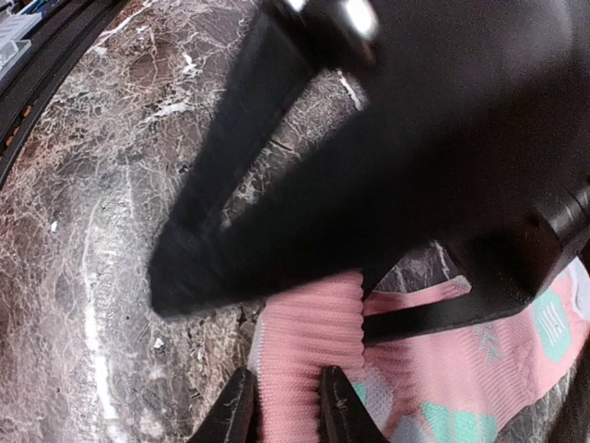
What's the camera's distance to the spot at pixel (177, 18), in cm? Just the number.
21.8
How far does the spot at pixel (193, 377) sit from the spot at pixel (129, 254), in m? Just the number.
0.055
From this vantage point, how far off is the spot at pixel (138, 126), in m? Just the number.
0.152
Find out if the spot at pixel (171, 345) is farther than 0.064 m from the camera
yes
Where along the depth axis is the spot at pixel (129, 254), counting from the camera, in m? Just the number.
0.119
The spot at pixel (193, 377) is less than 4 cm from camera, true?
no
